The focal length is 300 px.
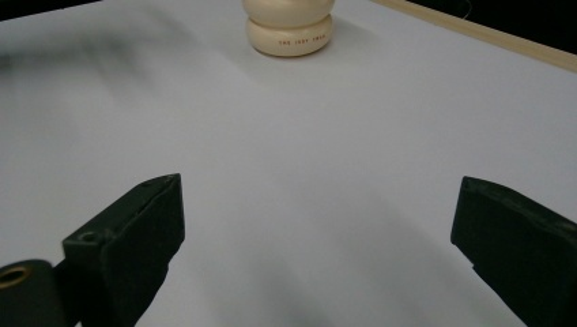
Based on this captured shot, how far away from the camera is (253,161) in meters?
0.229

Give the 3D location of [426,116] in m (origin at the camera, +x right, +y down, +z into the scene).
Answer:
(0.120, -0.041, 0.256)

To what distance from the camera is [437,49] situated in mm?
336

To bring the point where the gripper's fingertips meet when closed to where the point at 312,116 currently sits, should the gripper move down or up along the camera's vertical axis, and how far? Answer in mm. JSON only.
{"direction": "up", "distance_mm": 48}

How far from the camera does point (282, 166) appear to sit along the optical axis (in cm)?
22.4

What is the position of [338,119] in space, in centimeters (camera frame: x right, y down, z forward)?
(4.4, -3.9, 25.9)

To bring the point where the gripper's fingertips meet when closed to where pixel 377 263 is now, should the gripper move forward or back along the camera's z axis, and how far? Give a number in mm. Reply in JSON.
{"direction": "forward", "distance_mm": 57}

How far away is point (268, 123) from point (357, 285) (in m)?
0.151

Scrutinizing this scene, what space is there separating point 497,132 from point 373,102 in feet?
0.335

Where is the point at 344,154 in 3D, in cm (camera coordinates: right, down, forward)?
(4.4, -0.7, 22.9)

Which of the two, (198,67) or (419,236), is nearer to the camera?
(419,236)

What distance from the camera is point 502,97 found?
271mm

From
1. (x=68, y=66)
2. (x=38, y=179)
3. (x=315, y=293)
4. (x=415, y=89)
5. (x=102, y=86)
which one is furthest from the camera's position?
(x=68, y=66)

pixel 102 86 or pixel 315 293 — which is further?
pixel 102 86

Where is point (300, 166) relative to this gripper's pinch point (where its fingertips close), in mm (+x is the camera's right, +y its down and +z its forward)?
(0, -4, 110)

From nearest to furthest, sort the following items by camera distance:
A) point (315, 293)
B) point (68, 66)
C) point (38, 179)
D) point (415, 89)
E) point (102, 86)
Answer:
point (315, 293), point (38, 179), point (415, 89), point (102, 86), point (68, 66)

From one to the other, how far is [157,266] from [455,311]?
148mm

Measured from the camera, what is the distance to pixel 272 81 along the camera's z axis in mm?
305

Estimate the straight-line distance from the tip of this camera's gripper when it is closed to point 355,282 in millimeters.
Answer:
83

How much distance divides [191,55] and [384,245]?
30.3 cm

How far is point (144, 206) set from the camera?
74mm

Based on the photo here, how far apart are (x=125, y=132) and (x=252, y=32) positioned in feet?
0.569

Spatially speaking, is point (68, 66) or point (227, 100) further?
point (68, 66)

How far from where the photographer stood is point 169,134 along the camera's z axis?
0.838ft

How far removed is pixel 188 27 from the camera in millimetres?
405

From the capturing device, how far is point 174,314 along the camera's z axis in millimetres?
156
